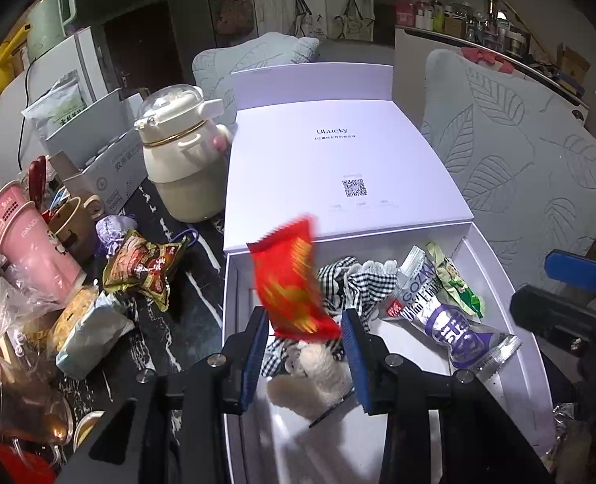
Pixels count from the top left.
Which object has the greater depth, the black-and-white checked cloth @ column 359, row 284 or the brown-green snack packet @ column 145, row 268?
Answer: I think the brown-green snack packet.
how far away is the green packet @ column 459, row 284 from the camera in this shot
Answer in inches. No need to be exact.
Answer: Roughly 6 in from the viewpoint.
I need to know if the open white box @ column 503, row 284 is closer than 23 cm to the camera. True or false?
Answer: true
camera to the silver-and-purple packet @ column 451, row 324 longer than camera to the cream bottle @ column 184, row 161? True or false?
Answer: false
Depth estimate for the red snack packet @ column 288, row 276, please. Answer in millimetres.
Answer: It's about 114 mm away.
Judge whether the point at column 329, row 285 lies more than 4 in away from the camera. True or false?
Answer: true
